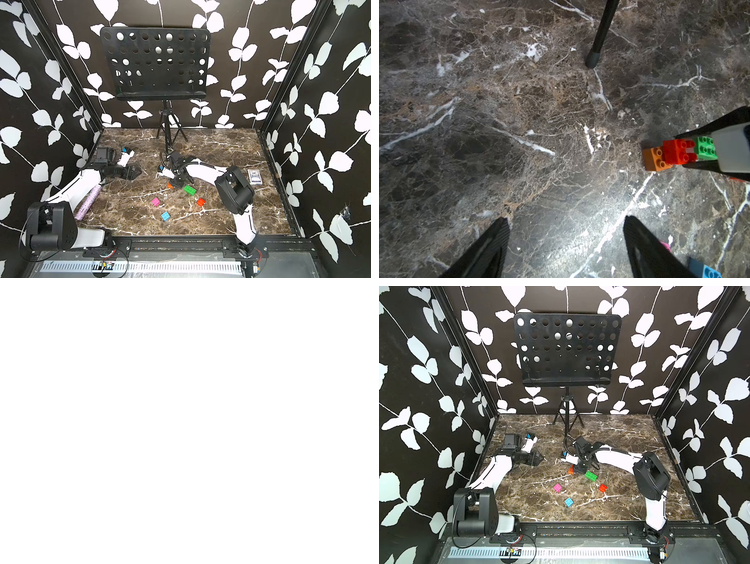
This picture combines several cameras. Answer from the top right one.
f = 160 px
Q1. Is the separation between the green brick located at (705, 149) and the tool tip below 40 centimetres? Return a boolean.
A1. true

